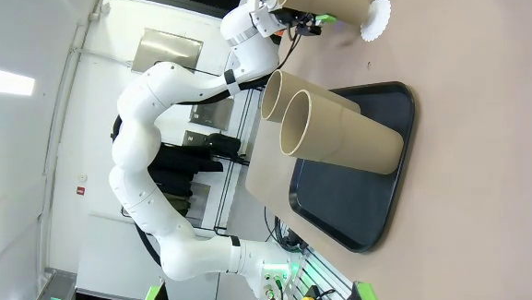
Which half of the picture (right or left) would you mask so that the part of the tray at (347,201) disappears? Answer in JSON. Answer: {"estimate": "right"}
If the camera pans right, does the tray at (347,201) leave the frame later or earlier than whatever is at the centre right now? Answer in JSON. Answer: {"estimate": "later"}
